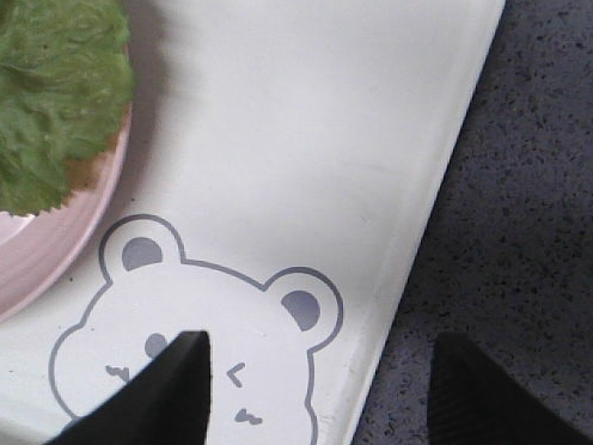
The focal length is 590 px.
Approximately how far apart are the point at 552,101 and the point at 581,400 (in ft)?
0.398

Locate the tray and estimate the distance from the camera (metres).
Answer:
(301, 140), 0.245 metres

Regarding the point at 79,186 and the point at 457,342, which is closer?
the point at 457,342

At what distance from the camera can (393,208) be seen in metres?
0.240

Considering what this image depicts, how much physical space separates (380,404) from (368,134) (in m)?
0.112

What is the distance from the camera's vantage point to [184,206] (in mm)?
252

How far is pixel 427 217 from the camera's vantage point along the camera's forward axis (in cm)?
23.3

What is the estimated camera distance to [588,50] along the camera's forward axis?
0.773ft

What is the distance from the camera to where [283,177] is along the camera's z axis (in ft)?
0.808

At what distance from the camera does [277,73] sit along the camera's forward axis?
0.806 feet

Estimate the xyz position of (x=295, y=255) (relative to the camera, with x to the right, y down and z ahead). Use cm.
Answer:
(0.0, 1.4, 24.6)

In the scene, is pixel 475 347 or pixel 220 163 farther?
pixel 220 163

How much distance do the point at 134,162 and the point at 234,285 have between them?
2.66 inches

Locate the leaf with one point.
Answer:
[13,78]

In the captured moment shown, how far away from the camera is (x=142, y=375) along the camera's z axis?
0.096 m

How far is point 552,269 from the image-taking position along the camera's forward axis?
235mm

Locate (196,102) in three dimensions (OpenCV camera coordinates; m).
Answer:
(-0.042, -0.050, 0.251)

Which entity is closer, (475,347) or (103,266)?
(475,347)

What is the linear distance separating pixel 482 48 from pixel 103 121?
150 mm
